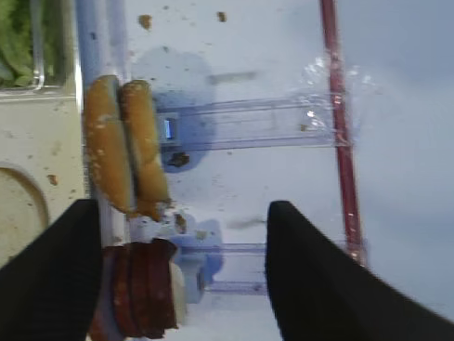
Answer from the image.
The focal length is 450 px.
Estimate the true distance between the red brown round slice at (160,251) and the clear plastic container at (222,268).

About 6.2 centimeters, straight-line.

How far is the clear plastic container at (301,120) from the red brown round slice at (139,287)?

I'd say 16.4 centimeters.

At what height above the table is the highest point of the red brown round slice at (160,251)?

It reaches 5.6 centimeters.

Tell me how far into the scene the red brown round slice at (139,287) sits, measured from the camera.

It's 30.1 centimeters away.

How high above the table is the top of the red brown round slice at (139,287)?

Its top is 6.0 centimeters up.

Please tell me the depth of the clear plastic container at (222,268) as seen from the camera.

That's 34.8 centimeters.

